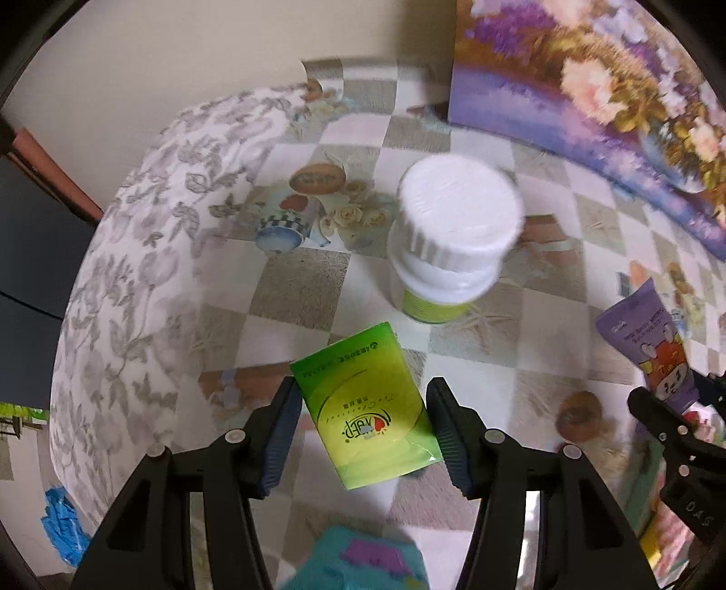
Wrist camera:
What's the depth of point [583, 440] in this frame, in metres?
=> Maybe 0.143 m.
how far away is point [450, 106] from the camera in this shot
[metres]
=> It's 0.218 m away.
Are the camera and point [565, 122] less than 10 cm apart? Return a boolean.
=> False
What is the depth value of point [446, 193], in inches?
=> The depth is 3.7 in.
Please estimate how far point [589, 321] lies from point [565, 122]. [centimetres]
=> Best guess: 20.7 cm.
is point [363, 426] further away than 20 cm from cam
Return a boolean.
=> False
